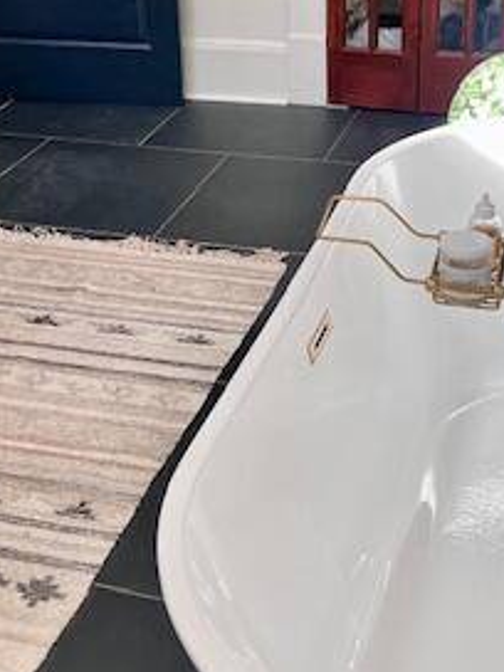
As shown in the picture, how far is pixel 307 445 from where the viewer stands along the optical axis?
1.74 metres

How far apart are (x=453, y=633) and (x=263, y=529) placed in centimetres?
42

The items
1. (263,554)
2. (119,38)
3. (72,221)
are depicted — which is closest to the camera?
(263,554)

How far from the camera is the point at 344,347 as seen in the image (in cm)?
193

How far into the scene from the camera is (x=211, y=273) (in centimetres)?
292

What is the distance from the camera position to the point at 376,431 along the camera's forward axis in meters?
2.04

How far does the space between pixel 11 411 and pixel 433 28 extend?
193 cm

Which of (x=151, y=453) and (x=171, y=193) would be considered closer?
(x=151, y=453)

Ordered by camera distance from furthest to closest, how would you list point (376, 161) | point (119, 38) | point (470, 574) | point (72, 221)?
point (119, 38) > point (72, 221) > point (376, 161) > point (470, 574)

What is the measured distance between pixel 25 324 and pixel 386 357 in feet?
3.23

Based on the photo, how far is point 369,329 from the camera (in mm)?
2048

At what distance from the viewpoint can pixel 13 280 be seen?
2.93 metres

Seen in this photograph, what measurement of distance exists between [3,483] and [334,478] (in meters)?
0.71

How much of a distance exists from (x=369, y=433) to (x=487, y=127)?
31.9 inches

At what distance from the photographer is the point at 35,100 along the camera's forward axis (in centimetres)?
402

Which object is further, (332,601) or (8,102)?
(8,102)

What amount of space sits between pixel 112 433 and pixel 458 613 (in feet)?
2.66

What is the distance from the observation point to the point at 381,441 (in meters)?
2.05

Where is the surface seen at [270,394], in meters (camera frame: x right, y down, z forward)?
(0.02, 0.08, 1.61)

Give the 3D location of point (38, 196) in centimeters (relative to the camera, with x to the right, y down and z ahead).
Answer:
(-61, -40, 338)

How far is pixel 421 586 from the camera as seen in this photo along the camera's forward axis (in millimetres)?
1894

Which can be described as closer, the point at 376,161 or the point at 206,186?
the point at 376,161

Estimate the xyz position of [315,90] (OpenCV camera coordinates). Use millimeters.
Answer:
(209, -814, 3859)
